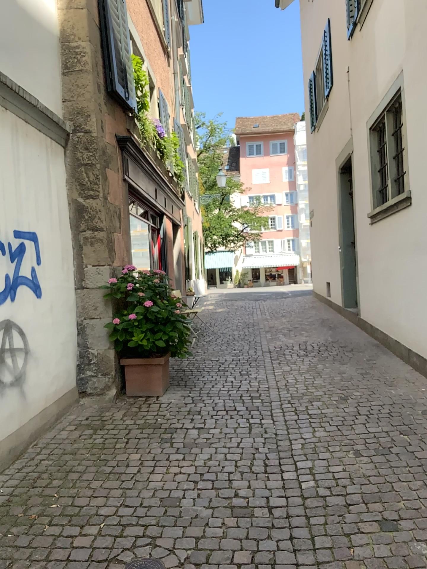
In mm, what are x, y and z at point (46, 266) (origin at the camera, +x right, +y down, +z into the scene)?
(-1424, -137, 4051)

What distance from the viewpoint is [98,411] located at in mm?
4344

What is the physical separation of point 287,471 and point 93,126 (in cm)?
377

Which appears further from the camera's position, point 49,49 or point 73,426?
point 49,49

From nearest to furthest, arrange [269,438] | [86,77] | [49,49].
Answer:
[269,438], [49,49], [86,77]

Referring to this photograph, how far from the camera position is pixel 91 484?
2992 mm

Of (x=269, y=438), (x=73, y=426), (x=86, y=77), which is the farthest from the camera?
(x=86, y=77)

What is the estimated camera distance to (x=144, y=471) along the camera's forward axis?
3.16m

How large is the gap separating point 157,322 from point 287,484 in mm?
2347

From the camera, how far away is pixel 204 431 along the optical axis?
383 centimetres

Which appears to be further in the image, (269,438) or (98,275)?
(98,275)

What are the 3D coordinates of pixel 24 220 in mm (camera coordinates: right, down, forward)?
(-1474, -488, 3701)

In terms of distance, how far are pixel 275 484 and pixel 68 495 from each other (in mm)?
1251

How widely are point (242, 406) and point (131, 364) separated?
119 cm

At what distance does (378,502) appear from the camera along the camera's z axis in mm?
2627

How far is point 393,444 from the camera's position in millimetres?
3316

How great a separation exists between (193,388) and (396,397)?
77.0 inches

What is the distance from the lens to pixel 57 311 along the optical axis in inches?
167

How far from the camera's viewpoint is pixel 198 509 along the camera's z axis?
2.69m

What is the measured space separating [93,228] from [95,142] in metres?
0.94

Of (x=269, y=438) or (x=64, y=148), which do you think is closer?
(x=269, y=438)

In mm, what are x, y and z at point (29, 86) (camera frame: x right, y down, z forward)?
(-1520, -1608, 3908)

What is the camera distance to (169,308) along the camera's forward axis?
4941 millimetres
